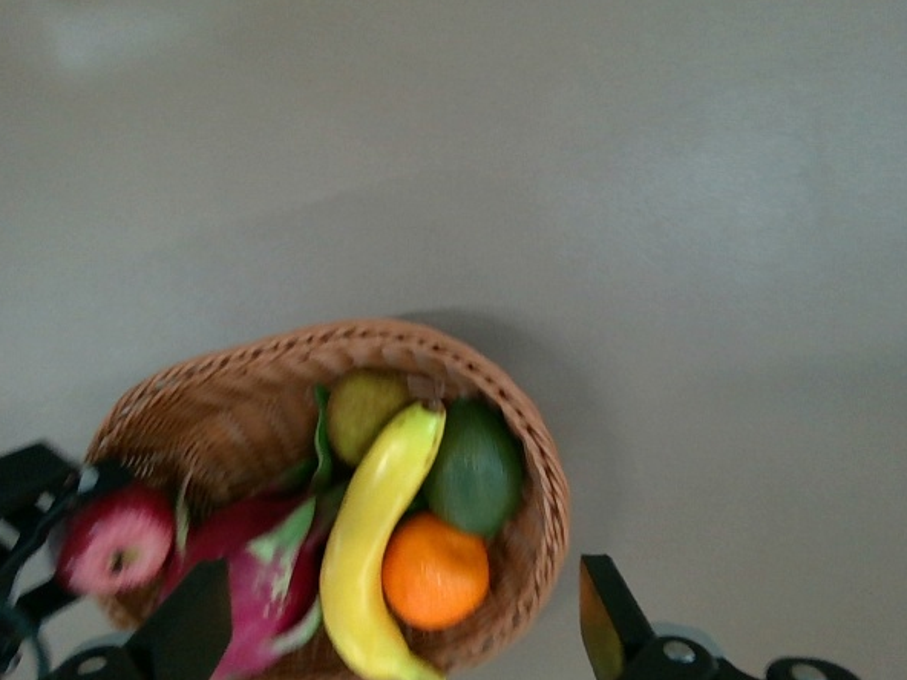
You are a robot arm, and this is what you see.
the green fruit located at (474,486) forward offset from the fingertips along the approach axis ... 19 centimeters.
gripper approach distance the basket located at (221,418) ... 28 centimeters.
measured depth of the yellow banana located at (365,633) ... 36 centimeters.
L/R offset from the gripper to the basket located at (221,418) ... Left: 15 centimeters.
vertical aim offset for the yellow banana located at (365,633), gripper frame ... Down: 13 centimeters.
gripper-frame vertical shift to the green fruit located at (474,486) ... Down: 4 centimeters.
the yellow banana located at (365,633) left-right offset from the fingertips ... Left: 4 centimeters.
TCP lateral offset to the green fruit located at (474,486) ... Right: 3 centimeters.
